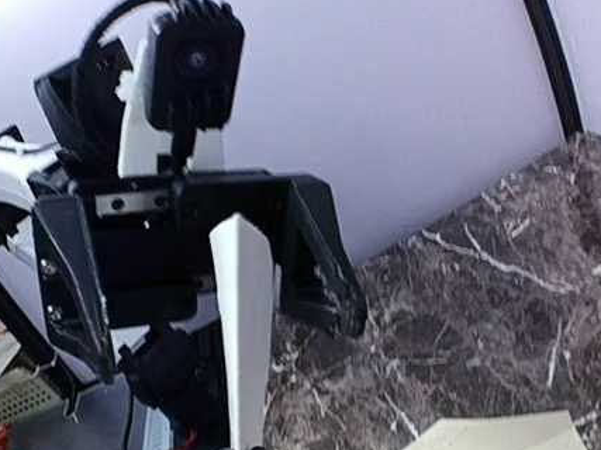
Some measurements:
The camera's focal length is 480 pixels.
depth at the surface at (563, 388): 0.390m
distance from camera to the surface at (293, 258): 0.219m
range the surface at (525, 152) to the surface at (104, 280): 0.779m
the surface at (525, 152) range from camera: 0.791m
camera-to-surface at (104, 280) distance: 0.205m
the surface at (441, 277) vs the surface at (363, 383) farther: the surface at (441, 277)
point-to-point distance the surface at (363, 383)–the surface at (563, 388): 0.220m
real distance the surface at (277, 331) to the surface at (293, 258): 0.483m
